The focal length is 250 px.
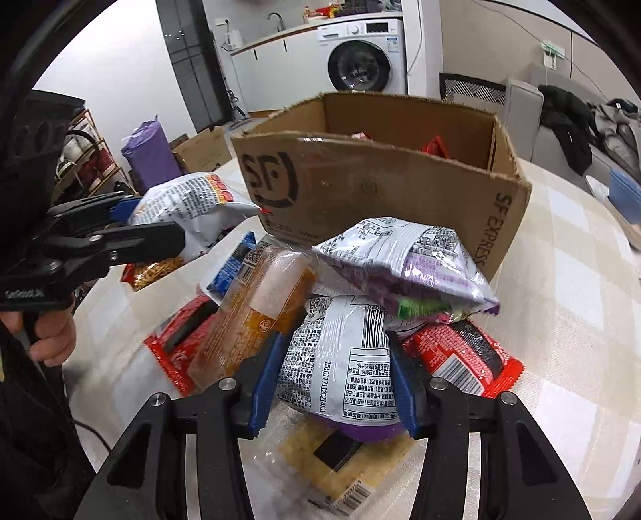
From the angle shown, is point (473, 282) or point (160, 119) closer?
point (473, 282)

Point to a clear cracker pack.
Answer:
(333, 460)

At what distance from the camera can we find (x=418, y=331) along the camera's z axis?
126 mm

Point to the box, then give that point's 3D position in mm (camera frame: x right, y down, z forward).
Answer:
[381, 192], at (26, -45, 123)

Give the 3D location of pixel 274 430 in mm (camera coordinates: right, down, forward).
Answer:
(-36, 95, 129)

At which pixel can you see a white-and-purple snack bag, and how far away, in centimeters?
(341, 360), 9.8 centimeters

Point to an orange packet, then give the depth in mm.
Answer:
(257, 308), 114 mm

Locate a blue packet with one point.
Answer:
(232,268)

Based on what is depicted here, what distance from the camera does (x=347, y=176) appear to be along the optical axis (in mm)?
126

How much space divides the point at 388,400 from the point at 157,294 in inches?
9.75

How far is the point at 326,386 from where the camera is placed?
9.3 centimetres

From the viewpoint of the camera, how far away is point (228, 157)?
4.823 feet

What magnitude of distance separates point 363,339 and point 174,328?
0.396 feet

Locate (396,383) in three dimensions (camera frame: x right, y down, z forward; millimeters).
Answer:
(24, 40, 84)

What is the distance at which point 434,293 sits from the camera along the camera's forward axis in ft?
0.29

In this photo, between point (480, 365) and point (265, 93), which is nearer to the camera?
point (480, 365)

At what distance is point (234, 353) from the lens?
106 mm

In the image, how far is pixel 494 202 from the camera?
92 mm

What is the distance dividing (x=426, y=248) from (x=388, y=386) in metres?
0.06

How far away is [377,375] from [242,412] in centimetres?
5.3

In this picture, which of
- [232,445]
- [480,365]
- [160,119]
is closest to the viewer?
[232,445]

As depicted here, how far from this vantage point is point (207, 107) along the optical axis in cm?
202.1
